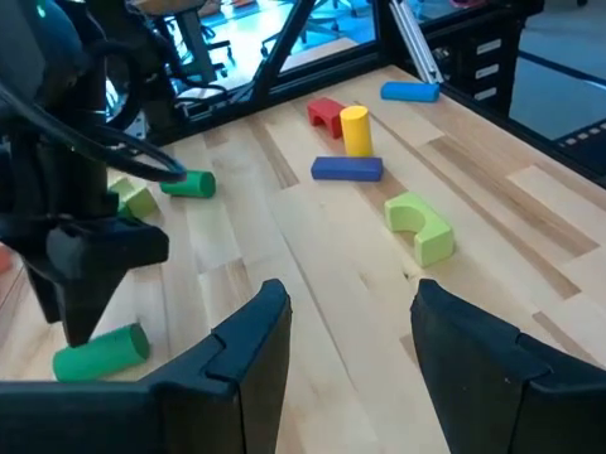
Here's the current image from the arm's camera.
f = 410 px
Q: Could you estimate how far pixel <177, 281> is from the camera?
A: The camera is 0.384 metres from pixel <177, 281>.
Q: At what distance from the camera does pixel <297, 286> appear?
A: It's 0.348 metres away.
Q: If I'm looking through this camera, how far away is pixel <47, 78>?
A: Around 0.177 metres.
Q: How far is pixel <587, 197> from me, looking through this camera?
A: The depth is 0.348 metres.
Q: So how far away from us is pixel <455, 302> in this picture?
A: The camera is 0.090 metres from pixel <455, 302>.
